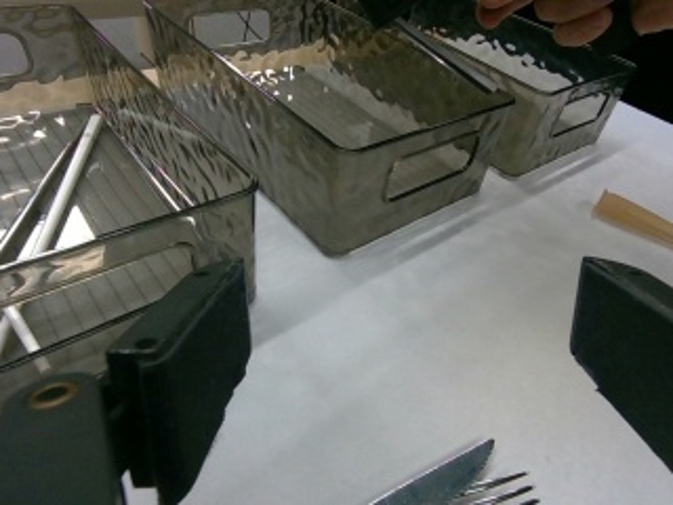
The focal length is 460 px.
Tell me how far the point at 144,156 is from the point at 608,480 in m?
0.332

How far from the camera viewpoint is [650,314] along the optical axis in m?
0.072

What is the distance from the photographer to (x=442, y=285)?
27.5 centimetres

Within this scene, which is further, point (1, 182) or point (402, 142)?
point (1, 182)

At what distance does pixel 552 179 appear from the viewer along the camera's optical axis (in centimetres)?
37.6

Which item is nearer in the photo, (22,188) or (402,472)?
(402,472)

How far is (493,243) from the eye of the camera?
309 millimetres

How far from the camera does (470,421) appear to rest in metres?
0.211

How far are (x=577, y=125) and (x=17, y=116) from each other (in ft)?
1.486

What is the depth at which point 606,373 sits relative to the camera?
8.5 centimetres

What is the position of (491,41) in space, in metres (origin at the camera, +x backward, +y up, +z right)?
(-0.504, 0.241, 0.176)

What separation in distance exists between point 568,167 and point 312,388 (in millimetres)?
316

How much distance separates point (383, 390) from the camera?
22.0 cm

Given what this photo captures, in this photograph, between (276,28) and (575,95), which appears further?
(276,28)

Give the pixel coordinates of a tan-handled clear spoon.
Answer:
(671, 232)

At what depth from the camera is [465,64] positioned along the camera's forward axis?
332 millimetres

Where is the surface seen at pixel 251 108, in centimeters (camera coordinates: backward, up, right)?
(-29.0, 9.0, -5.2)

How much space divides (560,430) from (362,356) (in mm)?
102
